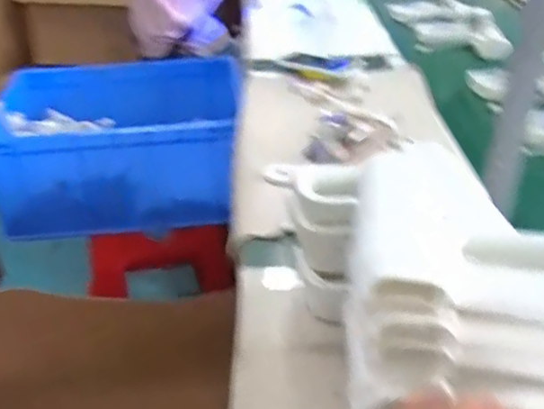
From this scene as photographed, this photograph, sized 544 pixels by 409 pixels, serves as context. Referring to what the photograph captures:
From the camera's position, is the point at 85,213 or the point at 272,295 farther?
the point at 85,213

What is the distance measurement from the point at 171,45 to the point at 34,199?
637 millimetres

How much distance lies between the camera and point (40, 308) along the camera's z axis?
1.008 metres

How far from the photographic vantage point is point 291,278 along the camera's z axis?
0.792 metres

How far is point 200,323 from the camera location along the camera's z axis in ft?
3.452

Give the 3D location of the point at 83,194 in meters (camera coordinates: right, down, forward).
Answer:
(-0.378, -0.021, 1.280)

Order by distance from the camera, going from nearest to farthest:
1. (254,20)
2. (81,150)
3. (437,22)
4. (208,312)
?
(208,312)
(81,150)
(437,22)
(254,20)

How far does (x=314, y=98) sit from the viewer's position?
3.944 ft

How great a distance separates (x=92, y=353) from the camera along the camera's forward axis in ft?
3.471

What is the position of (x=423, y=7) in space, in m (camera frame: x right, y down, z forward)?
(0.406, -0.529, 1.738)

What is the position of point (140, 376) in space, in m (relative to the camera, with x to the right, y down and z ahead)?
(-0.221, 0.288, 1.076)

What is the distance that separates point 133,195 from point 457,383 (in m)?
0.929

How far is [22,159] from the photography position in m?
1.217

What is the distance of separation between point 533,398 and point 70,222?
1.053 meters

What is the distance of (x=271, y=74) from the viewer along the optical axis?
1.327m

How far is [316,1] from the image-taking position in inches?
71.36

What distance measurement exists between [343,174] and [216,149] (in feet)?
2.073

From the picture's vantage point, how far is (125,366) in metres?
1.070

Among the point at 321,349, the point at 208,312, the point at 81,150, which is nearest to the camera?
the point at 321,349

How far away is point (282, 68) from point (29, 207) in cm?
59.2

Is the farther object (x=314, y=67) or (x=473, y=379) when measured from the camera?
(x=314, y=67)

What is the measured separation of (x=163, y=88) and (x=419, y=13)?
69.5 centimetres

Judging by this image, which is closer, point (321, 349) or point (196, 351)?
point (321, 349)
